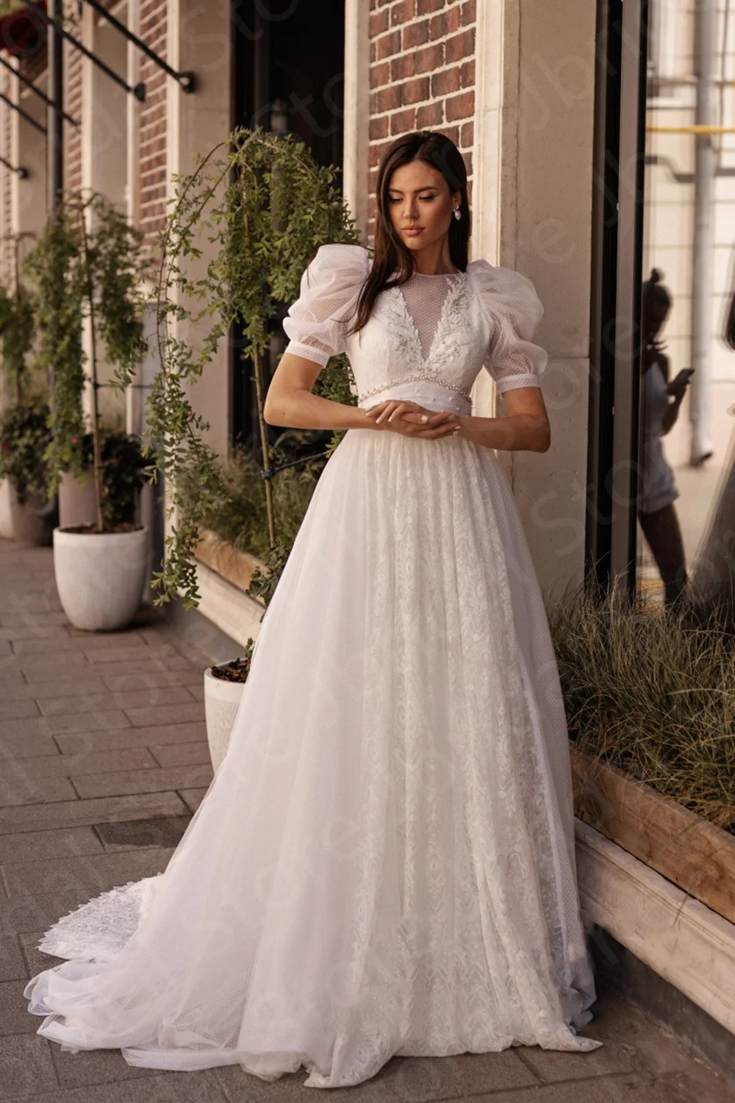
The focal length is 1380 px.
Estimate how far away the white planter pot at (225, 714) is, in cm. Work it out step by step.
Edges: (213, 675), (213, 775)
Actual span ≈ 31.2 cm
Span in the image = 775 - 675 = 100 px
Depth = focal length × actual span / span in the image = 1380 × 31.2 / 100 = 430.6 cm
